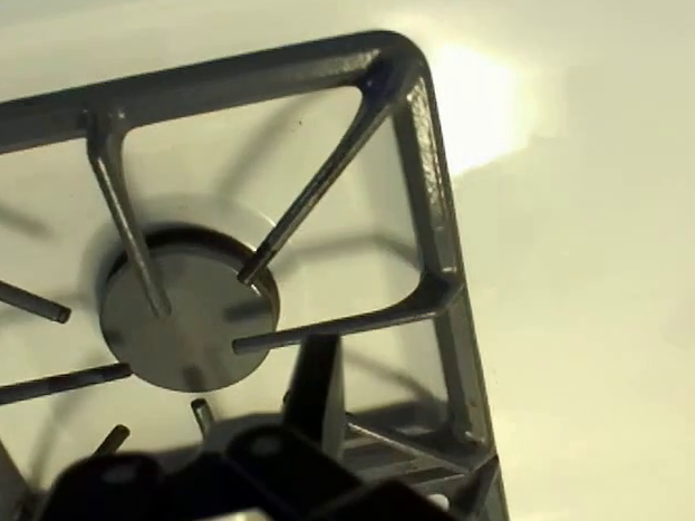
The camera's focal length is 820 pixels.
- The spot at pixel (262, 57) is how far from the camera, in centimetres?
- 33.2 centimetres.
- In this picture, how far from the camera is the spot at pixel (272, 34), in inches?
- Looks like 12.8 inches.
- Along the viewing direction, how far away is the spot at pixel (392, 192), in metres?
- Approximately 0.373 metres.
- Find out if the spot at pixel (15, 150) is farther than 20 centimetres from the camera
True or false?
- true
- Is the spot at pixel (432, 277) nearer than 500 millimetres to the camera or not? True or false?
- true
